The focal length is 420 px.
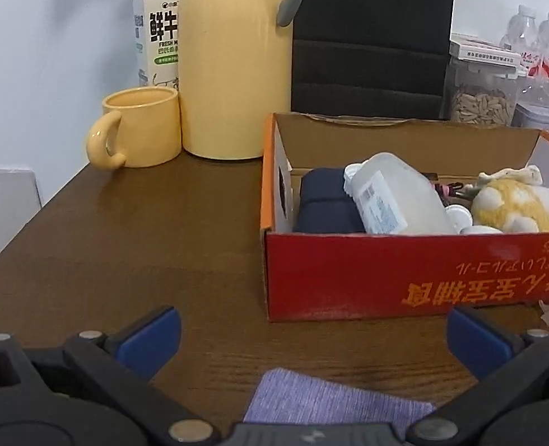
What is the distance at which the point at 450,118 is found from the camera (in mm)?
578

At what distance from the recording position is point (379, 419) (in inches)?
7.70

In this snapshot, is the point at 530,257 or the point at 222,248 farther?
the point at 222,248

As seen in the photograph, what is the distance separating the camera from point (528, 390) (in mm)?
67

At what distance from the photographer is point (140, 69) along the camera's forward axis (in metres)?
0.55

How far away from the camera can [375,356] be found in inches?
9.49

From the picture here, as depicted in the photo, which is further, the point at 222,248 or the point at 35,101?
the point at 35,101

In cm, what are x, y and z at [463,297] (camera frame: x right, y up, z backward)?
(12.4, -5.1, -25.6)

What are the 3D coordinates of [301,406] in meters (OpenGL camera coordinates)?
(0.012, -0.097, -0.206)

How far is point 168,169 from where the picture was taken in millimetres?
474

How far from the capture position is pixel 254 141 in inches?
18.89

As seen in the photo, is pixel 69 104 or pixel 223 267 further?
pixel 69 104

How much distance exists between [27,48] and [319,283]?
2.640 feet

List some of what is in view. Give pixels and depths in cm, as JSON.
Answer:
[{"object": "purple cloth pouch", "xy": [333, 399], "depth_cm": 20.9}, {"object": "yellow thermos", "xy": [236, 55], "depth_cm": 42.9}]

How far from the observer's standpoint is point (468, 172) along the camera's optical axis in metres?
0.45

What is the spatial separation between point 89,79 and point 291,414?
0.74 metres

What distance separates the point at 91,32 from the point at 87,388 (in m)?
0.77

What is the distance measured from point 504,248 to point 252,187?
0.872 ft
